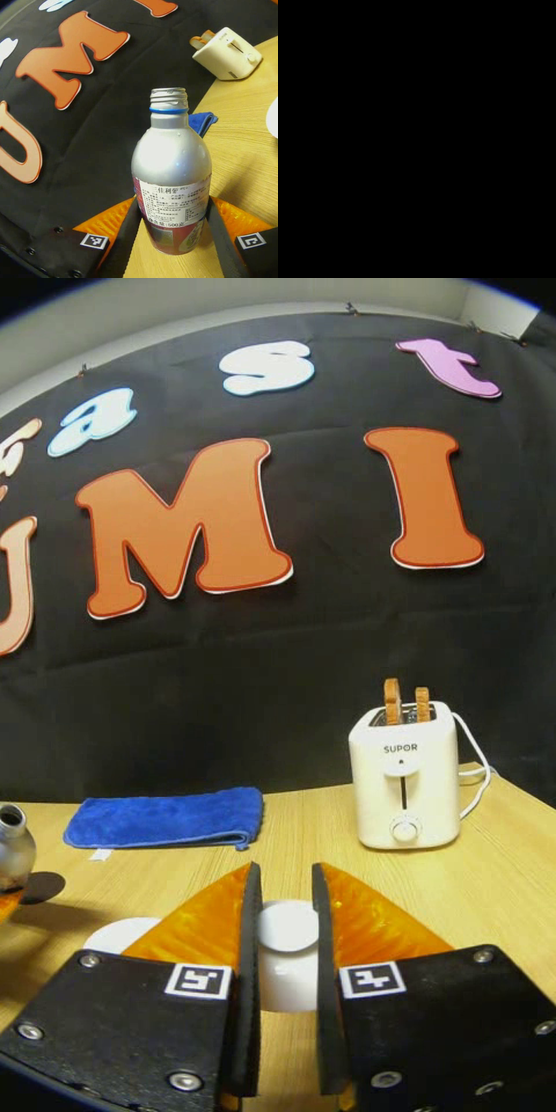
[request] Which is farther from the spot the photo was taken from, the spot at pixel x=209, y=57 or the spot at pixel x=128, y=166?
[reply] The spot at pixel x=128, y=166.
[request] In this picture, how far from the camera is the spot at pixel x=128, y=81?
[reply] ~41.3 cm.
[request] Tell me which of the spot at pixel x=49, y=141 and the spot at pixel x=193, y=122 sits nearer to the lens.
[reply] The spot at pixel x=193, y=122.
